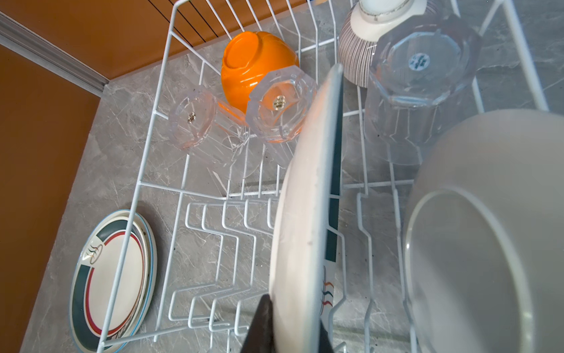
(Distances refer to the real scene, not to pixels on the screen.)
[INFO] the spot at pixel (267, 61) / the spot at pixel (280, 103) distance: 4 inches.
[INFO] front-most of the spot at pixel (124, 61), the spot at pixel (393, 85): The spot at pixel (393, 85).
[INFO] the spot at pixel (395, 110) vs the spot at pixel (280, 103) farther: The spot at pixel (280, 103).
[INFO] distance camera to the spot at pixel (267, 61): 11 inches.
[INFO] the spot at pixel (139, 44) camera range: 21 inches.
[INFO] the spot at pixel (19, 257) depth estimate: 20 inches.
